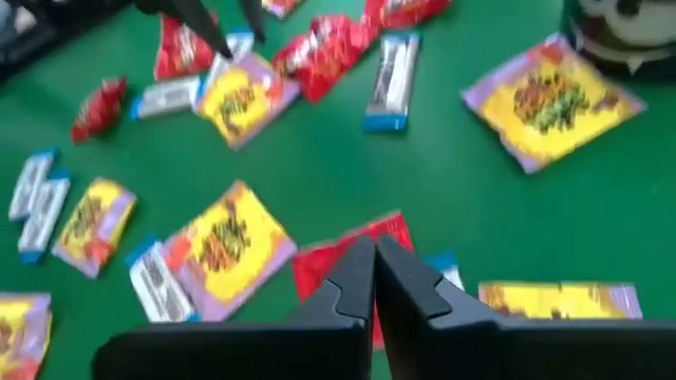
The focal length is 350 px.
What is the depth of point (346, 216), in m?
0.239
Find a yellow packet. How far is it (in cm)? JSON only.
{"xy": [86, 246], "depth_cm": 29.9}
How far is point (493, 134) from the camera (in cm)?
22.8
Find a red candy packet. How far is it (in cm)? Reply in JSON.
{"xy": [101, 106], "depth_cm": 35.9}
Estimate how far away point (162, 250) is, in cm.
27.0
